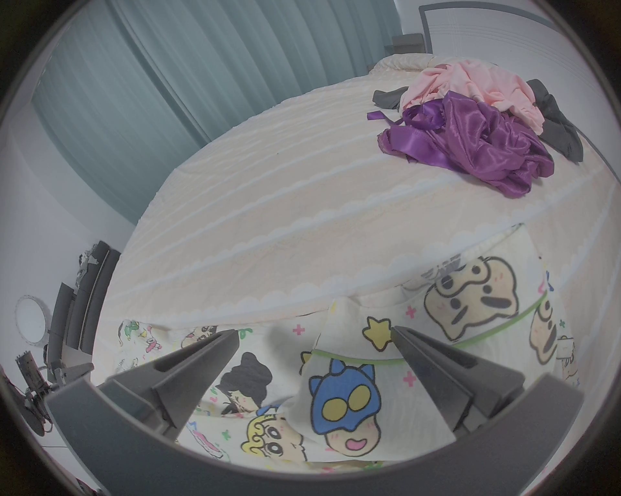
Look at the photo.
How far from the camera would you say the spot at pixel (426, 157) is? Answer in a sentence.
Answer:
The camera is 6.3 in from the spot at pixel (426, 157).
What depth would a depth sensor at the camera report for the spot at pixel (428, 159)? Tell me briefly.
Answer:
Estimated at 6.3 in.
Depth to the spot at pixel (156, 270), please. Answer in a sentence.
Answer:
I'd estimate 10.4 in.
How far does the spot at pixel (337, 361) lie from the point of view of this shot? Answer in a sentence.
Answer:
It's roughly 3.8 in from the lens.
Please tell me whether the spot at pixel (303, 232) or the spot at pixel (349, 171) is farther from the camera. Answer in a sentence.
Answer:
The farther one is the spot at pixel (349, 171).
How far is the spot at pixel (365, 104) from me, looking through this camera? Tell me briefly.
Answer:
About 13.2 in.
